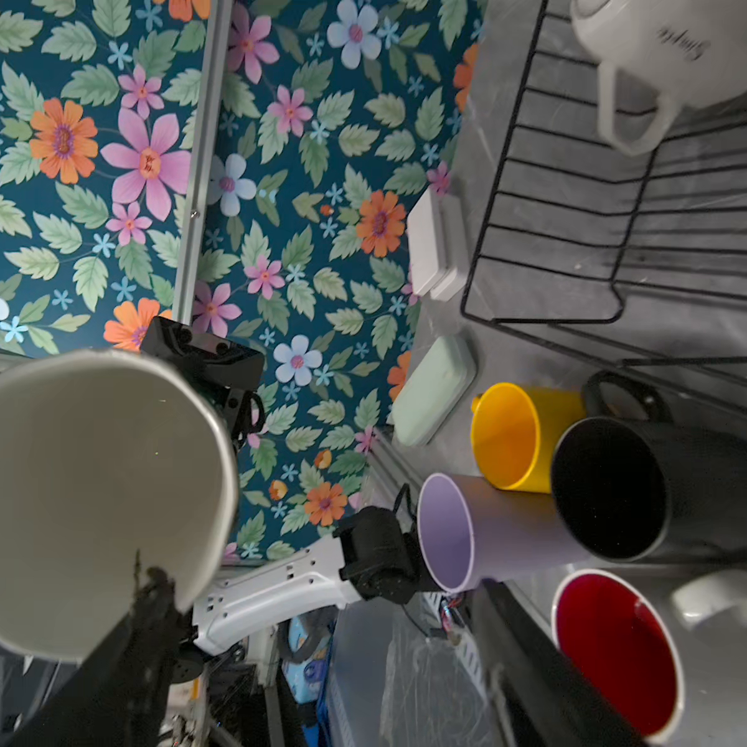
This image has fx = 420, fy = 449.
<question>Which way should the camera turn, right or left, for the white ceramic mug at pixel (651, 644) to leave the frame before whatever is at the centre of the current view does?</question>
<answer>left</answer>
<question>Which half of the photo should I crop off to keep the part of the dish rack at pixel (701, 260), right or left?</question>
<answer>left</answer>
